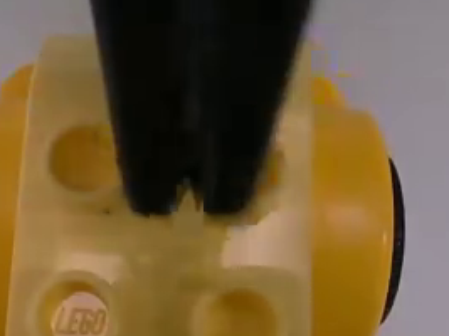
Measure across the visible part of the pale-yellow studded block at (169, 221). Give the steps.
Actual span ≈ 3.1 cm
Edges: (16, 210), (308, 231)
Apparent span = √((308 − 16)² + (231 − 210)²) = 293 px
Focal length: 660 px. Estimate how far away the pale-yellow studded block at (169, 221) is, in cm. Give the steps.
Distance = focal length × actual span / apparent span = 660 × 3.1 / 293 = 7.0 cm
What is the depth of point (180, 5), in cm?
4.2
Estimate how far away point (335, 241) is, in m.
0.077
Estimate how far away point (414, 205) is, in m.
0.110
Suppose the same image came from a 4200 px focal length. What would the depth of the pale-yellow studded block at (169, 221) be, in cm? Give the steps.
Distance = focal length × actual span / apparent span = 4200 × 3.1 / 293 = 44.4 cm
